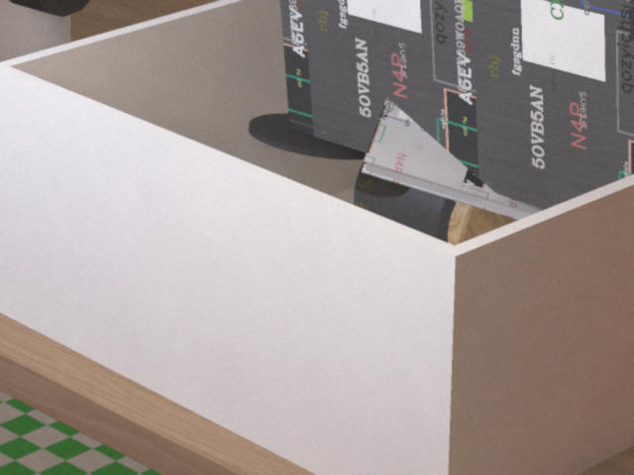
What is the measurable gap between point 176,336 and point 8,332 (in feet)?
0.514

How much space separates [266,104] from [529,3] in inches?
12.00

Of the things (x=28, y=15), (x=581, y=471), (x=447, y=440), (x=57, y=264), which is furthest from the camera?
(x=28, y=15)

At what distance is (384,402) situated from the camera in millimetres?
1352

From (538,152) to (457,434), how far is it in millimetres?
242

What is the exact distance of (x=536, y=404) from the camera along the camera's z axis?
136.8cm

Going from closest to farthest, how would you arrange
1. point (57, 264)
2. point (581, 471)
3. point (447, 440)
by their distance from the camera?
point (447, 440) < point (581, 471) < point (57, 264)

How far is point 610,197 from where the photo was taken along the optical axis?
135.9cm

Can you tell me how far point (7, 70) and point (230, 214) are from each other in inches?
8.37

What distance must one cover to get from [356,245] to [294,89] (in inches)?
12.32

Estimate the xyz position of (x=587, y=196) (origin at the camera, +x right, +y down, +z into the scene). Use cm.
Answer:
(14.9, -2.3, 135.5)

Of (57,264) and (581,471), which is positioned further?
(57,264)

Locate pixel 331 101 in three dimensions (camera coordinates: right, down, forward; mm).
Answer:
(9, -89, 1608)

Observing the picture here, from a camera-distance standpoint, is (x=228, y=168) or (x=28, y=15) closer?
(x=228, y=168)

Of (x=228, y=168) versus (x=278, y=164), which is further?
(x=278, y=164)

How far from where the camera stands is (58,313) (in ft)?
5.118

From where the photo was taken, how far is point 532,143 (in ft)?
4.922

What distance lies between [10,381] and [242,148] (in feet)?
0.845

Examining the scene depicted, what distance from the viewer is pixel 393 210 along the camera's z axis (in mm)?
1644

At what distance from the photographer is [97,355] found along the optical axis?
1542 mm

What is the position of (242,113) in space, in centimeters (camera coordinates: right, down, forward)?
(-5.1, -8.6, 170.0)

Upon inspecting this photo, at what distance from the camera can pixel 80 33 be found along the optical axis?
212.7 cm

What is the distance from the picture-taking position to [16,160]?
154.8cm
